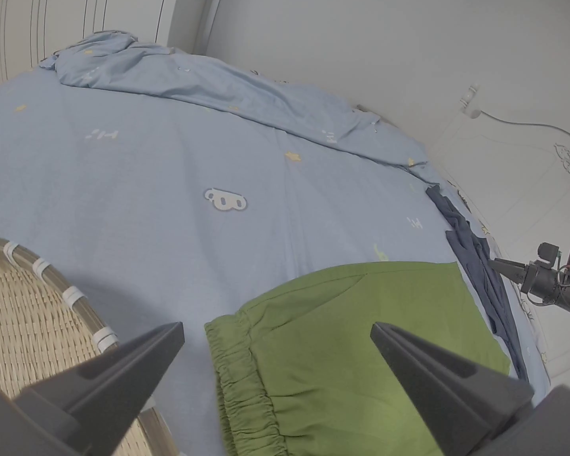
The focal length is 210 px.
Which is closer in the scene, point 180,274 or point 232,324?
point 232,324

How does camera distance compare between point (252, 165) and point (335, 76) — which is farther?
point (335, 76)

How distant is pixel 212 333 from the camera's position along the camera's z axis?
0.127 meters

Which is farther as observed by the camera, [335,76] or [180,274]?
[335,76]

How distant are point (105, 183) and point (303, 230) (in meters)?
0.241

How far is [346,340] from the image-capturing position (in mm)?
165

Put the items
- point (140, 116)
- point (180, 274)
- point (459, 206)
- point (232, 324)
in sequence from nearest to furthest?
1. point (232, 324)
2. point (180, 274)
3. point (140, 116)
4. point (459, 206)

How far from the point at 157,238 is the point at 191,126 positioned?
23.5 cm

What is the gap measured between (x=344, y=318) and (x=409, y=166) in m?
0.687

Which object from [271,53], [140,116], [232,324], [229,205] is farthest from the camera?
[271,53]

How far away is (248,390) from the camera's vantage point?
0.109 metres

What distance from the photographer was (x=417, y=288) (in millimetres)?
251

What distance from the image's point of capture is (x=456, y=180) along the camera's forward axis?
91.0cm

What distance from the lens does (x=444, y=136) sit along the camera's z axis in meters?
0.985

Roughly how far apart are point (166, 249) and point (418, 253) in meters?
0.394

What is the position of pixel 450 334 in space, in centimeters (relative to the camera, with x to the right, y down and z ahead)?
(23.0, 14.6, 21.7)

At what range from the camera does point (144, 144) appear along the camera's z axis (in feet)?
0.789

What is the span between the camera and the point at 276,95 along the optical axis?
1.500ft

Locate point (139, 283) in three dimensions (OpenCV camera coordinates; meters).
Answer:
(-0.117, 0.045, 0.139)

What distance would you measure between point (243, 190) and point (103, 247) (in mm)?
170

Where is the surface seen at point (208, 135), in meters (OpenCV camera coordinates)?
(-0.126, -0.155, 0.311)

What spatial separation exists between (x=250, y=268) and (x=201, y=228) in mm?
64

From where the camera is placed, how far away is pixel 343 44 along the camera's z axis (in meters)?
1.030
